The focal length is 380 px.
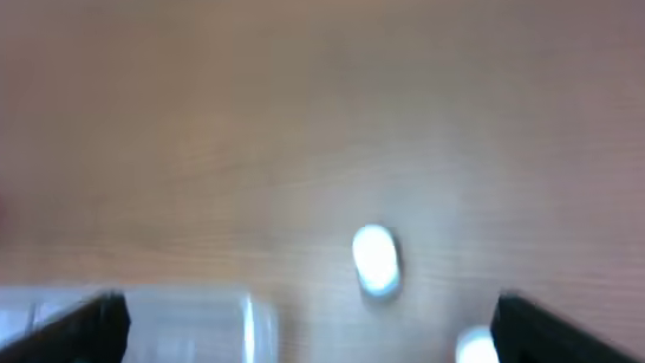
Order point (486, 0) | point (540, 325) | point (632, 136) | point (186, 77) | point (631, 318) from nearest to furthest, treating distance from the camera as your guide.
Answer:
point (540, 325)
point (631, 318)
point (632, 136)
point (486, 0)
point (186, 77)

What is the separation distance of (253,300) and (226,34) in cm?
34.8

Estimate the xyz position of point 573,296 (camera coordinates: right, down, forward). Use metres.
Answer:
(0.214, 0.098, 0.337)

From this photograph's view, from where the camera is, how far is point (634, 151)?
1.185 ft

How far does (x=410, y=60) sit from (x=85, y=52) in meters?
0.48

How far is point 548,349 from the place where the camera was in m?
0.07

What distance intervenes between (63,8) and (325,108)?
50.3 cm

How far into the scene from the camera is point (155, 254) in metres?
0.43

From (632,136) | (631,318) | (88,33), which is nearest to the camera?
(631,318)

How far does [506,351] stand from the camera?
0.09 m

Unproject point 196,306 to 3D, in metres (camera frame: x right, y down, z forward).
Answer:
(-0.133, 0.132, 0.401)

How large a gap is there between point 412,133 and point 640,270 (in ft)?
0.74

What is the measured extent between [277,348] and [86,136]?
381mm

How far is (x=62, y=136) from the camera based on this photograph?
51.6 centimetres

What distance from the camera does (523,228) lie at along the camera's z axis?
361 millimetres

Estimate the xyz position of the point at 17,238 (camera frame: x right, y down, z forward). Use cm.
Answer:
(-39.7, 7.4, 47.7)

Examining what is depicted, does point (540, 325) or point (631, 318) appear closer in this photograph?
point (540, 325)

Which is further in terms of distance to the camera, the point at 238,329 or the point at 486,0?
the point at 486,0

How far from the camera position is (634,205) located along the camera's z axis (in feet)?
1.14

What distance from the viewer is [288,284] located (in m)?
0.39

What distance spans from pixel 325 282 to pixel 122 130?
337mm

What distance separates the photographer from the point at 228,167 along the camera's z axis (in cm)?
44.5

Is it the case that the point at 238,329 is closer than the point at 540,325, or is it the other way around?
the point at 540,325
